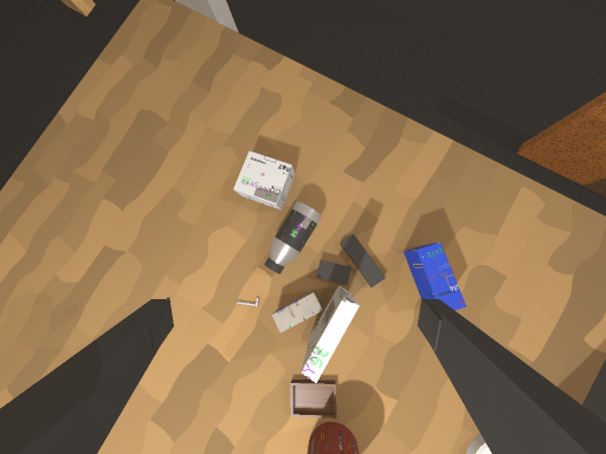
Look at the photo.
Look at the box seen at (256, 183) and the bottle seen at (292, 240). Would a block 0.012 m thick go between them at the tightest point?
Yes.
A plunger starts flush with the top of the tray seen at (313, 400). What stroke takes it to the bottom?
Approx. 0.011 m.
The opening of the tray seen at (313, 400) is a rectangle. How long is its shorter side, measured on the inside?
Approx. 0.040 m.
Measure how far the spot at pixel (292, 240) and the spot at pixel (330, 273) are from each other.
Approx. 0.081 m.
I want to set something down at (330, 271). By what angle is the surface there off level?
Approx. 0°.
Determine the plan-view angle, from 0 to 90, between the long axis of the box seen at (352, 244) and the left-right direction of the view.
Approx. 56°.
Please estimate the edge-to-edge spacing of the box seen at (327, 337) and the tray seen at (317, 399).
Approx. 0.056 m.
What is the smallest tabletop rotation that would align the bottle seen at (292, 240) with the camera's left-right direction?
Approx. 58°.
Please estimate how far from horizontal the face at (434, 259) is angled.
Approx. 0°.
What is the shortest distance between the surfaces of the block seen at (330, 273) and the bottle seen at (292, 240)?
Approx. 0.033 m.
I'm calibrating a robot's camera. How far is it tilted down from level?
Approx. 80°.
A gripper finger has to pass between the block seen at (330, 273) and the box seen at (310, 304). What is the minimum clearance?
Approx. 0.020 m.
